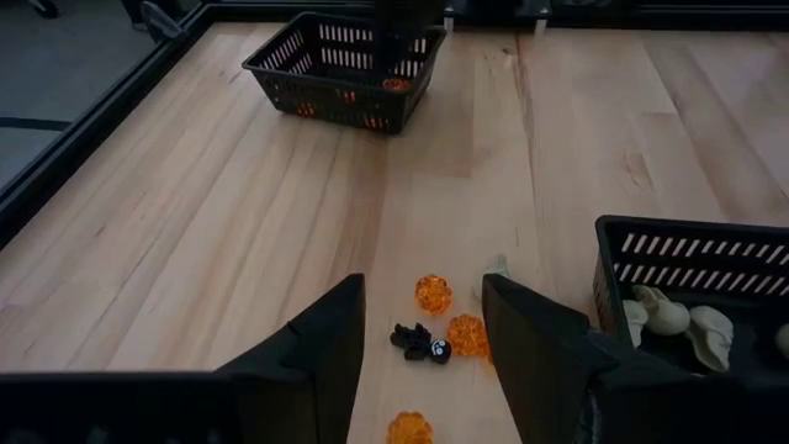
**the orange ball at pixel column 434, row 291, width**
22 mm.

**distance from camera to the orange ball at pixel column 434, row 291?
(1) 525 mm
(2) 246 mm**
2

